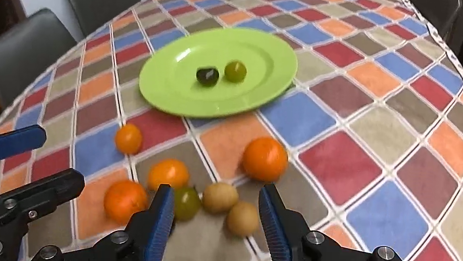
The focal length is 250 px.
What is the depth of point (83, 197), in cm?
22.8
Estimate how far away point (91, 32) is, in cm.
97.5
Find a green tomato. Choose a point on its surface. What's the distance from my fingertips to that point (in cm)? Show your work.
Where the fingertips would meet: at (218, 191), depth ≈ 12.9 cm
Green tomato: at (187, 199), depth ≈ 19.1 cm
Forward = object depth - fingertip depth = 19.1 - 12.9 = 6.2 cm
Right of the fingertips ≈ -2.4 cm
Down from the fingertips ≈ 2.4 cm
Distance = √(forward² + right² + down²) = √(6.2² + (-2.4)² + 2.4²) = 7.1 cm
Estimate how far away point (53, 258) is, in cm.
6.0
